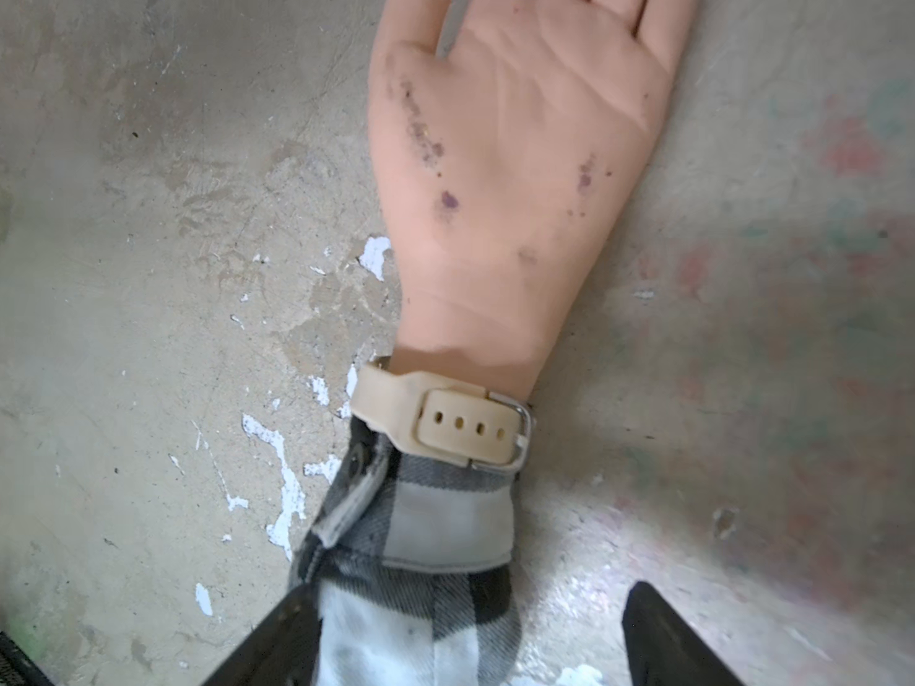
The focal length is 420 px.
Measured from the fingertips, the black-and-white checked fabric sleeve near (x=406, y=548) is 2 cm away.
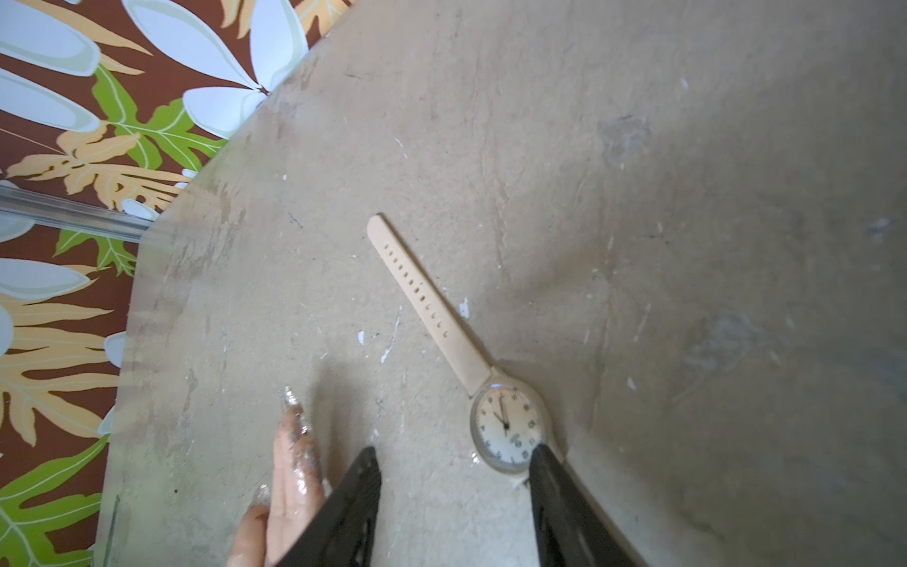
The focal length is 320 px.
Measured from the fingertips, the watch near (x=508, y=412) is 4 cm away.
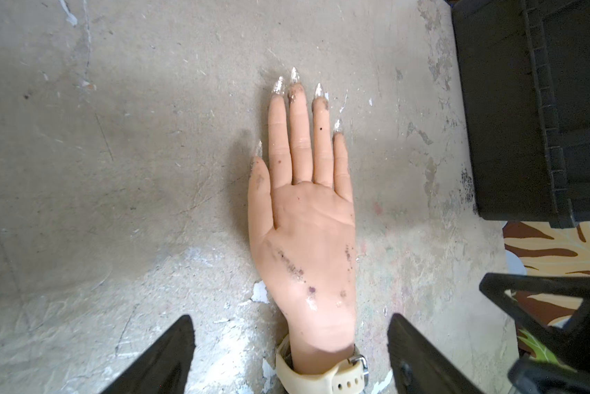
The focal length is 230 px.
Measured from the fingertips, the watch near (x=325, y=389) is 8 cm away.
